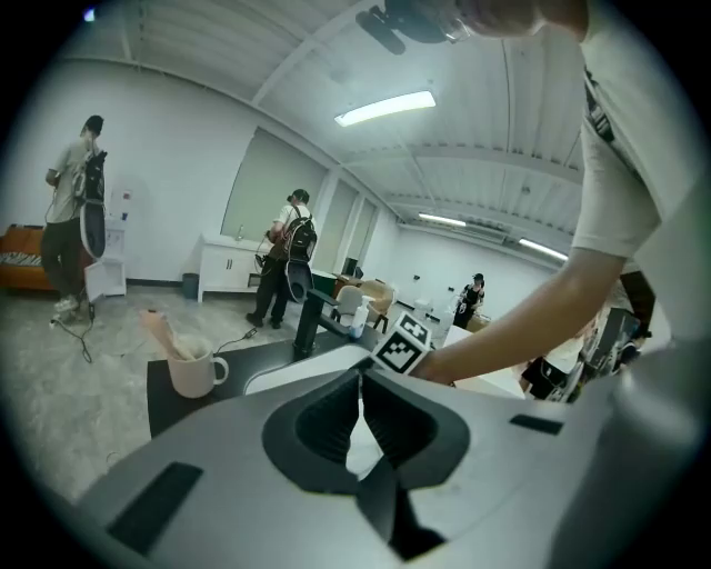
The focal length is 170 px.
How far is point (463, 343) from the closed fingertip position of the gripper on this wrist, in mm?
219

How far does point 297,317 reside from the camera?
2.314m

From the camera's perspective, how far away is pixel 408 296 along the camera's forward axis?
16.314 ft

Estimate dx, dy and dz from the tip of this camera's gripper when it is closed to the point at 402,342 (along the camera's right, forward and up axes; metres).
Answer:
(0.059, 0.128, -0.032)

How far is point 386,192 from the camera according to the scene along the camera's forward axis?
12.863 feet

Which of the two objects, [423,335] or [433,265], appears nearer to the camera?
[423,335]

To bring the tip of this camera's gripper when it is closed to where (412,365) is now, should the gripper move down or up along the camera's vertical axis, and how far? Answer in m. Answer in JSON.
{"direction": "down", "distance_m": 0.067}

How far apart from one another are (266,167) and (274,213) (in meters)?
0.784

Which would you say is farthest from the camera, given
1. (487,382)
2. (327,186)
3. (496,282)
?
(496,282)

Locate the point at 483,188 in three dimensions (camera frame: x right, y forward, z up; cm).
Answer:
(218.6, 226.2, 168.7)

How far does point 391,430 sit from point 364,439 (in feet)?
0.988

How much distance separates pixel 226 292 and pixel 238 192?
150.7cm

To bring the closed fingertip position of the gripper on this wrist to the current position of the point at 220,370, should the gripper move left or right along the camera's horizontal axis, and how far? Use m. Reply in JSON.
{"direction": "left", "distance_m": 0.312}

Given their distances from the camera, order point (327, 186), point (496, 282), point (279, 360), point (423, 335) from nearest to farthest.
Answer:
point (423, 335)
point (279, 360)
point (327, 186)
point (496, 282)

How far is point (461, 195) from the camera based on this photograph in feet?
9.147

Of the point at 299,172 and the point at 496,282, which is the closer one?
the point at 299,172

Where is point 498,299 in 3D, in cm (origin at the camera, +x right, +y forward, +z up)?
(367.5, 363.0, -36.8)

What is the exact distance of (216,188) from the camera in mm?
1687

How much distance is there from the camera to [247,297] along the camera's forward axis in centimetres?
227.5

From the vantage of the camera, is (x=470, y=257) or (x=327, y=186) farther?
(x=470, y=257)

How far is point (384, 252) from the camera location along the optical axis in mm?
4991

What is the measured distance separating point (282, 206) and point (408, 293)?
4036mm

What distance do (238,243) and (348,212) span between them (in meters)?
2.572

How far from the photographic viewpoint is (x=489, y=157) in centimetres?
144.1

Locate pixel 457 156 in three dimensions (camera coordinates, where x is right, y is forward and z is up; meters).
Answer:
(1.298, 1.677, 1.693)

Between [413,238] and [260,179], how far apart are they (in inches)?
165.19

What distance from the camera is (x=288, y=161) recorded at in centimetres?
236.4
